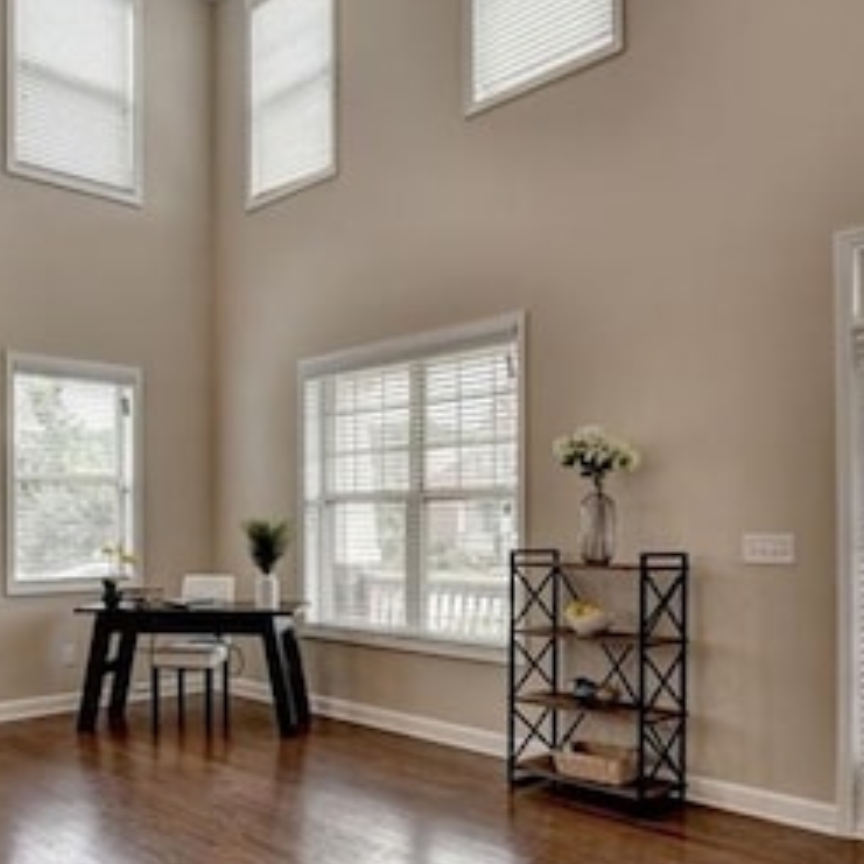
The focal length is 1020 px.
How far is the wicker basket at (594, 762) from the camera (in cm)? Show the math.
Edge pixels: (552, 753), (636, 770)
True size ≈ 38.5 cm
Apparent size = sqrt((636 - 552)^2 + (770 - 753)^2) = 86 px
Depth = focal length * true size / apparent size = 1020 * 38.5 / 86 = 456.6 cm
